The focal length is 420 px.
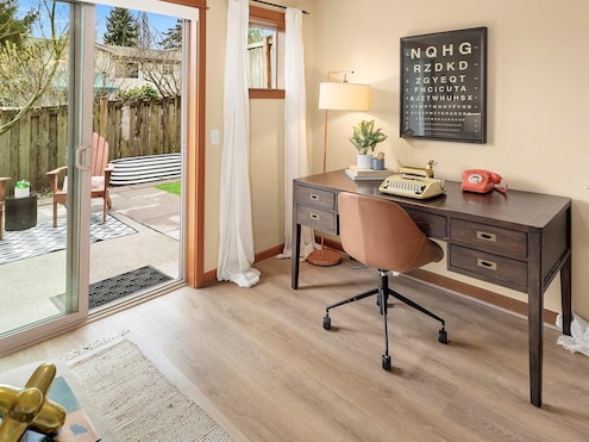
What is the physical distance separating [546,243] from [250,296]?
6.52 feet

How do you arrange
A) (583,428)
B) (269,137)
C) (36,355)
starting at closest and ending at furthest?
1. (583,428)
2. (36,355)
3. (269,137)

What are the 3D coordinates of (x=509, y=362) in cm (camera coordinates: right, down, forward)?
(120, 79, 229)

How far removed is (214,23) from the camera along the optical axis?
314cm

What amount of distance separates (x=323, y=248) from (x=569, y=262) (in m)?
1.99

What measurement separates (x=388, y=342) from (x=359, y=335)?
19 centimetres

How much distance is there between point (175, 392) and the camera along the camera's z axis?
206 cm

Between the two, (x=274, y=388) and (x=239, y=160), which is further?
(x=239, y=160)

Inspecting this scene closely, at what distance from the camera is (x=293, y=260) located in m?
3.24

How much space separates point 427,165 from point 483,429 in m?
1.96

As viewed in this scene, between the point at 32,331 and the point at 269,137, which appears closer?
the point at 32,331

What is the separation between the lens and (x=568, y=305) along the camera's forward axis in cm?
251

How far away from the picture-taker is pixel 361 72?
3.61m

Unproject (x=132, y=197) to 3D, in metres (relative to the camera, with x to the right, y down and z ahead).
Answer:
(-2.15, -0.32, 5.63)

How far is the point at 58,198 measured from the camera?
102 inches

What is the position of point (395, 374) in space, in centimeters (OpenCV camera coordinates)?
(54, 82, 220)

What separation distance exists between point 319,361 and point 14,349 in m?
1.74

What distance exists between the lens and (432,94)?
10.2 ft

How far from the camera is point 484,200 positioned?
96.5 inches

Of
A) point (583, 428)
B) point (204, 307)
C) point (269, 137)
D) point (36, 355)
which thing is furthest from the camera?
point (269, 137)

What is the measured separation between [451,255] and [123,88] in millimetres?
3666

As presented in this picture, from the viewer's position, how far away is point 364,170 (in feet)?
10.4

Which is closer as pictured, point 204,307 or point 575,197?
point 575,197
